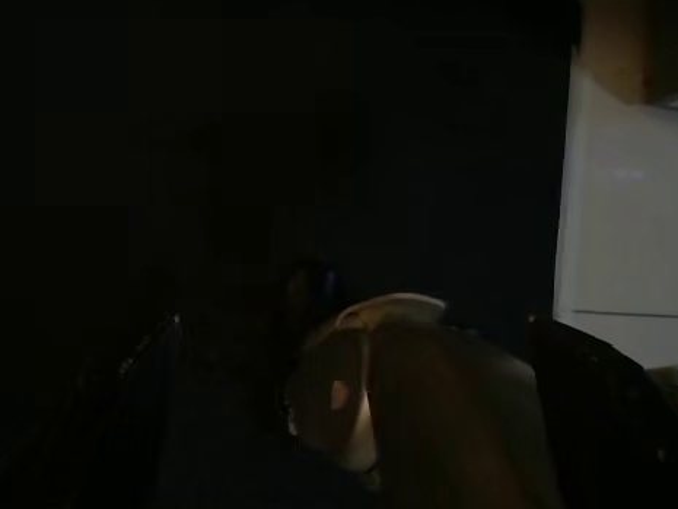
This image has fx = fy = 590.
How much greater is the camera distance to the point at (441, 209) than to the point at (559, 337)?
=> 533 mm
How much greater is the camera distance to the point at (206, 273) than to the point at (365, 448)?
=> 292 mm
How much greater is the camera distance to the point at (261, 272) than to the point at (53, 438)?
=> 512 mm
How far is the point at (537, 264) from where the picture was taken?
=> 668 mm
